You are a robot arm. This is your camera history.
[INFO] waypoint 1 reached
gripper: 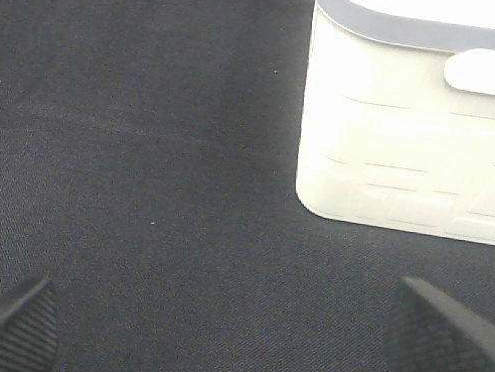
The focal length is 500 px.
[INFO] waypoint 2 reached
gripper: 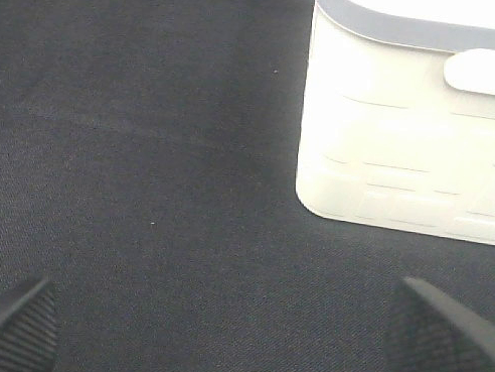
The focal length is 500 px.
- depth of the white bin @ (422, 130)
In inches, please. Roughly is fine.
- 13 inches.
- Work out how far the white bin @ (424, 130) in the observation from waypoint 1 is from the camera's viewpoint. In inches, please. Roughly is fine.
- Roughly 13 inches from the viewpoint.
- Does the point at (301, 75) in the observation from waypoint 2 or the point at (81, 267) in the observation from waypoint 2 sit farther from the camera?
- The farther one is the point at (301, 75) in the observation from waypoint 2.
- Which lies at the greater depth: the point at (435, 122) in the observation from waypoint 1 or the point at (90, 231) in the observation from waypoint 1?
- That would be the point at (90, 231) in the observation from waypoint 1.
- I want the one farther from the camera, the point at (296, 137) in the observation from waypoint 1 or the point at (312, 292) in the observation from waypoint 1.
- The point at (296, 137) in the observation from waypoint 1, I'd say.
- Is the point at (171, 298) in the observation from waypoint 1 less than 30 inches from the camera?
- Yep
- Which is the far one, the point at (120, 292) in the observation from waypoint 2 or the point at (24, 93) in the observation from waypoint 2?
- I'd go with the point at (24, 93) in the observation from waypoint 2.
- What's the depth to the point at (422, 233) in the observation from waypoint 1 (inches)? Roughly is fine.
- 17 inches.
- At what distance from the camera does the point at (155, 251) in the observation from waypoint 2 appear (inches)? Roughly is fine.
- It's roughly 16 inches from the lens.
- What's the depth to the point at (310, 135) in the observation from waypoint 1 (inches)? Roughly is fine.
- Roughly 15 inches.
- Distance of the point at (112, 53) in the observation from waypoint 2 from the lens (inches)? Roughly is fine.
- Somewhere near 22 inches.
